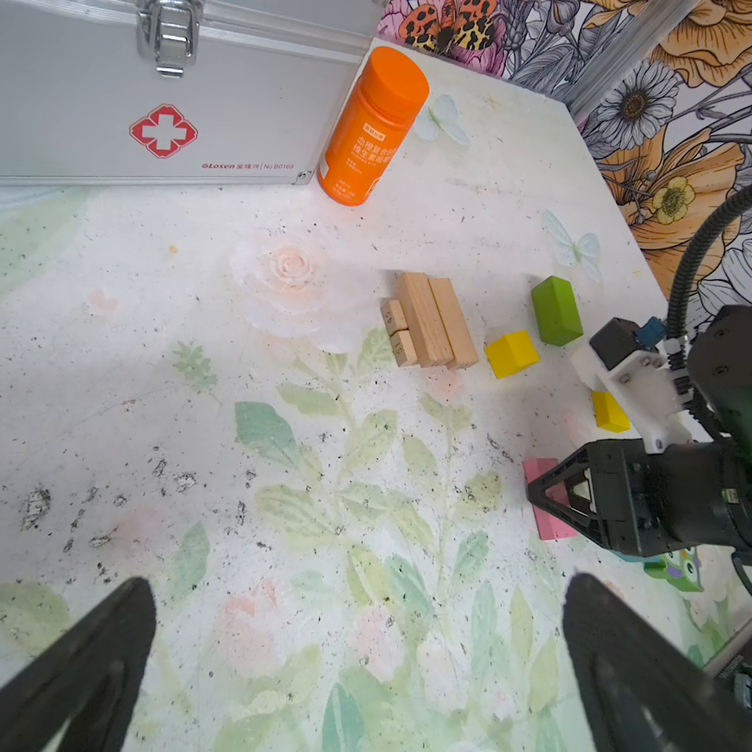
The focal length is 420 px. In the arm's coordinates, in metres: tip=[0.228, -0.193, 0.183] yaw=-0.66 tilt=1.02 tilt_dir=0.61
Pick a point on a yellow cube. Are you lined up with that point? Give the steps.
Yellow cube: at (512, 351)
Spot straight below the gripper: (222, 604)
Gap right in the picture ~ 0.219 m
Gap up in the picture ~ 0.184 m
Picture right, in the arm's axes = (cos(yaw), sin(yaw)) = (cos(-0.66), sin(-0.66)) = (0.790, -0.613)
Picture up, in the arm's axes = (-sin(yaw), cos(yaw)) = (0.613, 0.790)
Move = gap right * picture right + gap up * picture up = 0.219 * (0.790, -0.613) + 0.184 * (0.613, 0.790) = (0.286, 0.011) m
Target = tip + move = (0.228, -0.193) + (0.286, 0.011) = (0.514, -0.182) m
Distance to move = sqrt(0.286**2 + 0.011**2) = 0.286 m
Lined up (within 0.02 m)? 0.286 >= 0.02, so no
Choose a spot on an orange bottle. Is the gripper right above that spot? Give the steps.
Orange bottle: at (387, 98)
Spot straight below the gripper: (222, 604)
Gap right in the picture ~ 0.054 m
Gap up in the picture ~ 0.302 m
Picture right, in the arm's axes = (cos(yaw), sin(yaw)) = (cos(-0.66), sin(-0.66)) = (0.790, -0.613)
Picture up, in the arm's axes = (-sin(yaw), cos(yaw)) = (0.613, 0.790)
Move = gap right * picture right + gap up * picture up = 0.054 * (0.790, -0.613) + 0.302 * (0.613, 0.790) = (0.228, 0.205) m
Target = tip + move = (0.228, -0.193) + (0.228, 0.205) = (0.456, 0.012) m
Distance to move = sqrt(0.228**2 + 0.205**2) = 0.307 m
Lined up (within 0.02 m)? 0.307 >= 0.02, so no
